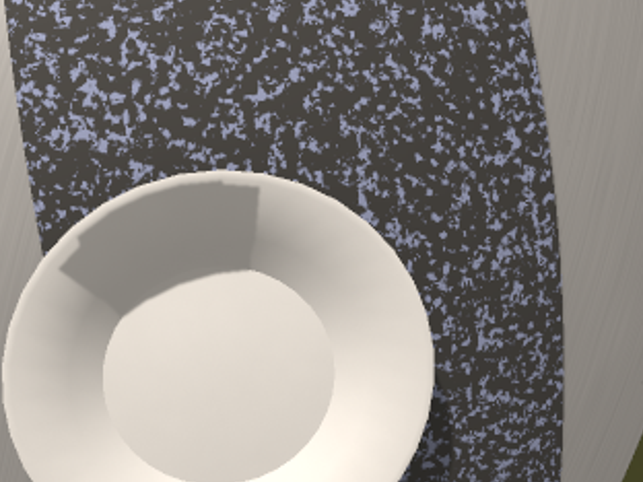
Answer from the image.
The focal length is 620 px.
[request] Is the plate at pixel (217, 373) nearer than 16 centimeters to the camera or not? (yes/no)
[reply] No.
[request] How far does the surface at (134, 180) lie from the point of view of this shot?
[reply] 21.2 centimeters.
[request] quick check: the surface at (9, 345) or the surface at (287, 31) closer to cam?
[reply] The surface at (9, 345).
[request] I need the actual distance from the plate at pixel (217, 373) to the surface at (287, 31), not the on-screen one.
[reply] 12.9 centimeters.
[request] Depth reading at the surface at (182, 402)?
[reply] 22.0 centimeters.
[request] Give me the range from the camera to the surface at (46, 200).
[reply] 20.5 centimeters.
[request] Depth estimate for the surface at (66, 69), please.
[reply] 20.1 centimeters.
